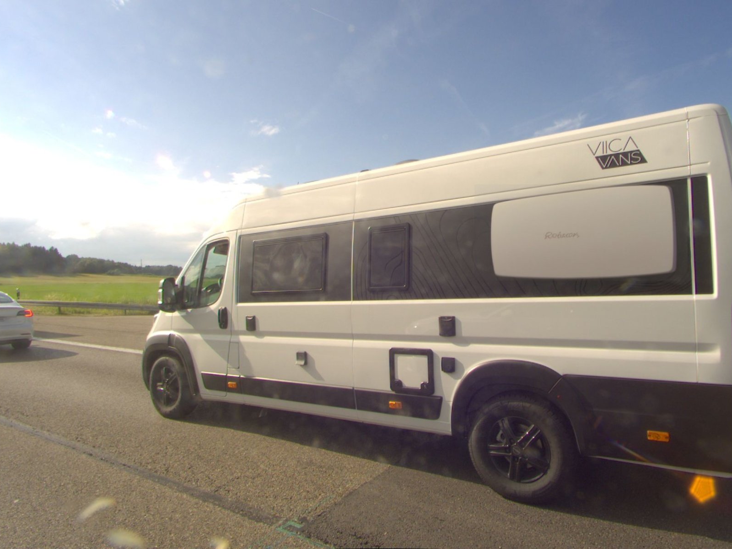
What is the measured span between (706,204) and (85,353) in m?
11.5

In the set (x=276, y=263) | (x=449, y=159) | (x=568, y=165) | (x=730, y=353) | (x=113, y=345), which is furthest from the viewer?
(x=113, y=345)

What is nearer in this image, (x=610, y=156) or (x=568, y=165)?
(x=610, y=156)

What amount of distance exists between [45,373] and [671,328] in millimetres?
9261

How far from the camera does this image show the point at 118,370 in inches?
320

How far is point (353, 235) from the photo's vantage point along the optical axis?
3766mm

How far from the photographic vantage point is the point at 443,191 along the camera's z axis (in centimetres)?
345

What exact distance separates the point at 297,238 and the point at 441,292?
154cm

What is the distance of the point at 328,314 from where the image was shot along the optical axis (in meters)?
3.95

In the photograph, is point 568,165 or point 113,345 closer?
point 568,165

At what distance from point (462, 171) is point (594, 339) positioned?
1.49 m

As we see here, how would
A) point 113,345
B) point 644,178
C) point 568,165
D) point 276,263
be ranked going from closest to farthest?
point 644,178 < point 568,165 < point 276,263 < point 113,345

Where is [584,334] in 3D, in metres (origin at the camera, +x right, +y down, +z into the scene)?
(1.39, 0.36, 2.80)

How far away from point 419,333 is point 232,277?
2195mm

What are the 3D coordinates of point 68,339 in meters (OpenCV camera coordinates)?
(-8.46, 1.77, 13.06)

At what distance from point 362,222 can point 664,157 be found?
7.16ft

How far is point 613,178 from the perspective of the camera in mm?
2810

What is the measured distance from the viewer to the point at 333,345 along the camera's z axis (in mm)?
3892

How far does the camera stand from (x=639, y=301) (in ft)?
8.71

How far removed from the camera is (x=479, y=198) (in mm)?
3271

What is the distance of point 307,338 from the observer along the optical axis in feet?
13.4

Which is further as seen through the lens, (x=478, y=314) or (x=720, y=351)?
(x=478, y=314)

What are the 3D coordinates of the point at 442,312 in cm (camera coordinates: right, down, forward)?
(57, 27, 334)
